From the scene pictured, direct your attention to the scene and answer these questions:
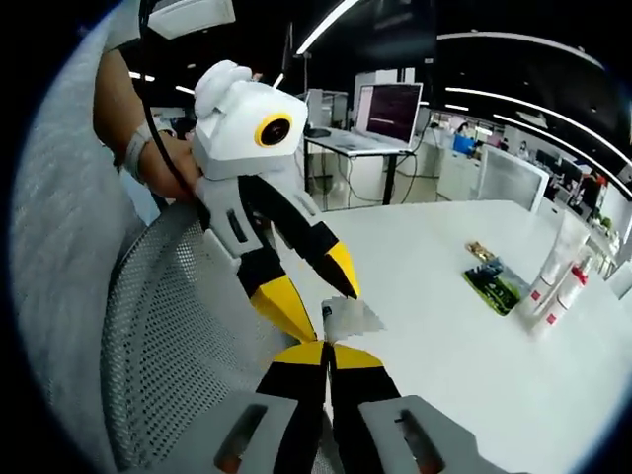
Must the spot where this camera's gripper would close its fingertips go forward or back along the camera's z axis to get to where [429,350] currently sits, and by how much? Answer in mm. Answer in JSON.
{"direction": "forward", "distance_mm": 78}

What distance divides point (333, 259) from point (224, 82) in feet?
0.48

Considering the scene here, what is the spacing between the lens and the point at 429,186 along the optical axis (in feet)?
9.71

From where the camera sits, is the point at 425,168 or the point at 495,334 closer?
the point at 495,334

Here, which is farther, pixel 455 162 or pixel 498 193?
pixel 455 162

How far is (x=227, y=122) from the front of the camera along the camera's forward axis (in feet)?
0.31

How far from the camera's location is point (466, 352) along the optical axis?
19.6cm

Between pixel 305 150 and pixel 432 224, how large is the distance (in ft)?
3.85

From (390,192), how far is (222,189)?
0.85m

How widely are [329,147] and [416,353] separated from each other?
0.58 meters

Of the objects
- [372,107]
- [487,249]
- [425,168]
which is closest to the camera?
[487,249]

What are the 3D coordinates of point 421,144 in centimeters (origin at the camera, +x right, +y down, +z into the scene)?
(152.3, -169.5, 292.3)

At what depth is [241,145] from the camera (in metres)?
0.11

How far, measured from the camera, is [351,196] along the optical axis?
6.513 feet

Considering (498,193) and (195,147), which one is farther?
(498,193)

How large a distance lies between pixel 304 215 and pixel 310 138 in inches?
26.66

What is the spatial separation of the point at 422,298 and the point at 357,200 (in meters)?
1.84

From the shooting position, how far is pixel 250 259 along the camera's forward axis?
12.1 centimetres

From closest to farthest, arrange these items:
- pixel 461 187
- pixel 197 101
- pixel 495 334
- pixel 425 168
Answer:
pixel 197 101
pixel 495 334
pixel 461 187
pixel 425 168

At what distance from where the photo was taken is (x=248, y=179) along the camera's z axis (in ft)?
0.48

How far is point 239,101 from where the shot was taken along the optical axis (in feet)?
0.30

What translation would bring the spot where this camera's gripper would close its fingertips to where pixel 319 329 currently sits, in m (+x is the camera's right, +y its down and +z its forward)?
(-0.023, 0.042, 0.107)

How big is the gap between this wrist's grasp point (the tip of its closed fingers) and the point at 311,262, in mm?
61

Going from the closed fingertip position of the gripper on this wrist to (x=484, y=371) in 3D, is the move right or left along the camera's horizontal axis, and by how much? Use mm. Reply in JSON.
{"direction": "right", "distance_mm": 178}

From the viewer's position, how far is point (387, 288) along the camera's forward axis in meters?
0.29

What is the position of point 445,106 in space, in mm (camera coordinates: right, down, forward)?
(3061, -3699, 3917)

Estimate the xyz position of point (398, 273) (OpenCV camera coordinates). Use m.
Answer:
(0.110, 0.041, 0.319)
